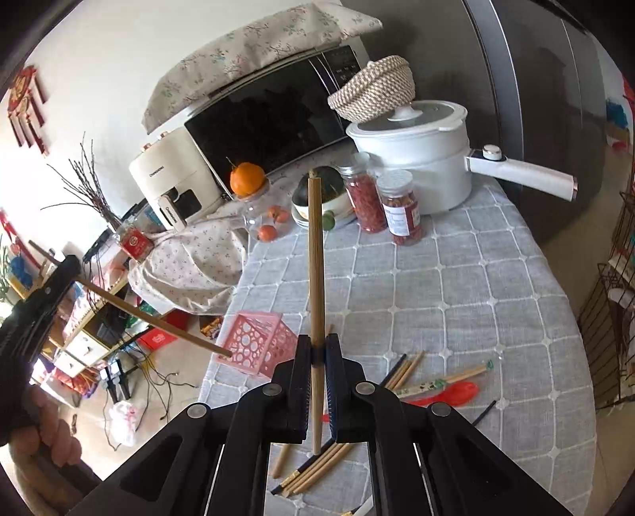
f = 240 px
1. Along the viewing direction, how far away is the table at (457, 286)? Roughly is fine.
Approximately 0.31 m.
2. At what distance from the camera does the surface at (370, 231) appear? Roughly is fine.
0.46 m or so.
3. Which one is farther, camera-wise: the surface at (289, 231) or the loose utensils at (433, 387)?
Farther: the surface at (289, 231)
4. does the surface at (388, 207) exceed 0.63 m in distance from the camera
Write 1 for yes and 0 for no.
0
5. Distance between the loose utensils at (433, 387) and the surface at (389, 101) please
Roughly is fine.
Around 0.42 m.
